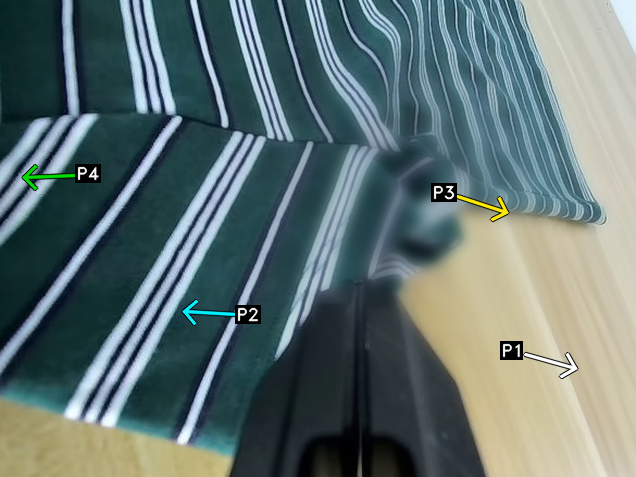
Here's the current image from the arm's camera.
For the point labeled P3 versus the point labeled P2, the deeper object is the point labeled P3.
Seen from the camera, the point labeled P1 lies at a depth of 22.9 centimeters.
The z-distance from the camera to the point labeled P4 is 9.2 centimeters.
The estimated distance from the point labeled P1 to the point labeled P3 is 12.5 centimeters.
